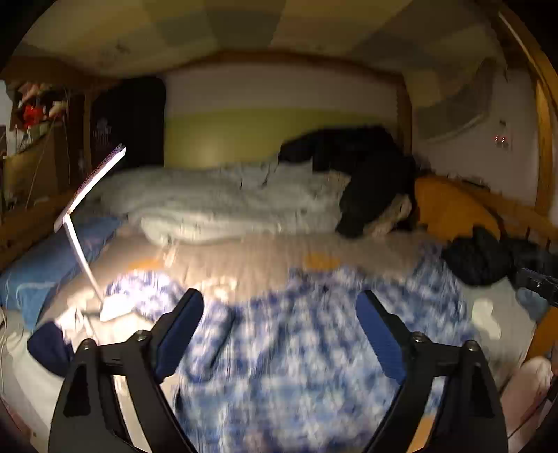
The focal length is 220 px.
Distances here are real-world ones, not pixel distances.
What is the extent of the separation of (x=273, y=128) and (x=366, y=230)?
0.70 meters

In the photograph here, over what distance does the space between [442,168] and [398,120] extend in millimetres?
447

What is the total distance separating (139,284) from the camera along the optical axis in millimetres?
469

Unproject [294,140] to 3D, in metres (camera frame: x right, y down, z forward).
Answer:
(0.083, -0.444, 0.957)

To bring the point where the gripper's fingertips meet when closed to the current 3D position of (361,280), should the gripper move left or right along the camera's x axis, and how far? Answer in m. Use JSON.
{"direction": "right", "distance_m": 0.210}

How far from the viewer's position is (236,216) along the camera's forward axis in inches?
32.88

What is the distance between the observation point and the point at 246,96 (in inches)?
37.60

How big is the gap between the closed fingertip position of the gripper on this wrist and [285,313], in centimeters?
34.3

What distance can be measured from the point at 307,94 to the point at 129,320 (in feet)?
4.11

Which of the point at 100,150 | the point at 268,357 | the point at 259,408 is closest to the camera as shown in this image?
the point at 259,408

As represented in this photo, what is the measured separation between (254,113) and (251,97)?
90mm

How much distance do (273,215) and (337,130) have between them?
0.54 metres

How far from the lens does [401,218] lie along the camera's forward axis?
33.91 inches

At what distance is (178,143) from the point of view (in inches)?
39.27

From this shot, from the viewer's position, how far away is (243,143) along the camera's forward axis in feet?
3.45

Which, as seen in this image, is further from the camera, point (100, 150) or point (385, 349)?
point (100, 150)

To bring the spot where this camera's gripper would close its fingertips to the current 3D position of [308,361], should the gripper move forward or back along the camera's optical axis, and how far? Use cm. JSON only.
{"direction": "forward", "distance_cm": 19.0}

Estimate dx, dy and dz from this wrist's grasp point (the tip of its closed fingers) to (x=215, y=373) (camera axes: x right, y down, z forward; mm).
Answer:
(-103, 198, 162)

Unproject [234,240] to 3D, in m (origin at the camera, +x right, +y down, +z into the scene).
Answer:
(-0.156, 0.027, 0.786)

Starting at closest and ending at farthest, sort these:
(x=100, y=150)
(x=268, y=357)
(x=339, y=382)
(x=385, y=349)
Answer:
(x=385, y=349) < (x=339, y=382) < (x=268, y=357) < (x=100, y=150)

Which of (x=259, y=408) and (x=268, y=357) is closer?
(x=259, y=408)

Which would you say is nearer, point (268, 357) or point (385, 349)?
point (385, 349)

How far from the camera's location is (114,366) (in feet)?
0.17

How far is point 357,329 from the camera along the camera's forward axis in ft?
1.25

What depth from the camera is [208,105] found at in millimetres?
942

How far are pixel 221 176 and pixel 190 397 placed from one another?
3.167 ft

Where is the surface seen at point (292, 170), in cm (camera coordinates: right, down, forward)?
(7.4, -31.2, 103.0)
